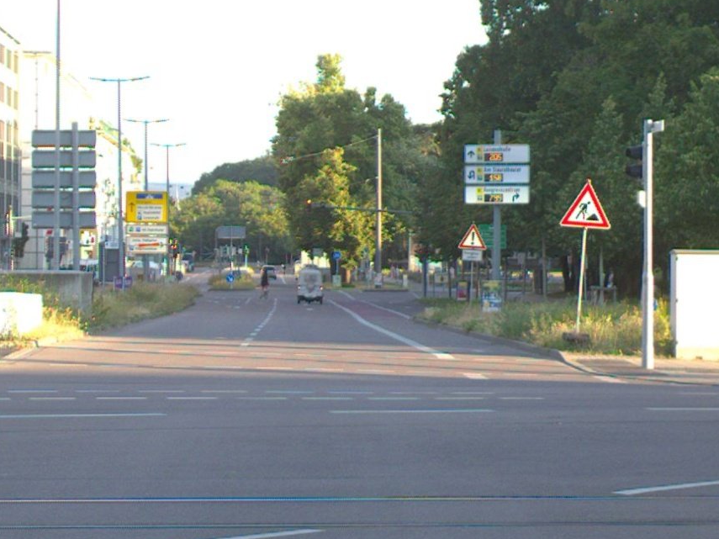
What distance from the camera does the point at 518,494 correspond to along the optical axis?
16826mm

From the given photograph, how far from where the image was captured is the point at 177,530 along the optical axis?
1478cm

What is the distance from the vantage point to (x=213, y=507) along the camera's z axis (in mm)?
15920

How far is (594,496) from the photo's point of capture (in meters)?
16.5

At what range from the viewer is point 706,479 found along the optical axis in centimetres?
1812

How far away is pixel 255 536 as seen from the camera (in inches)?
565

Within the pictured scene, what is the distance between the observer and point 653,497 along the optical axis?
54.7ft

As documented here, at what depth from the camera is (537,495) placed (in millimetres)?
16810

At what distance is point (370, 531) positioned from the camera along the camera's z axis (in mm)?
14603
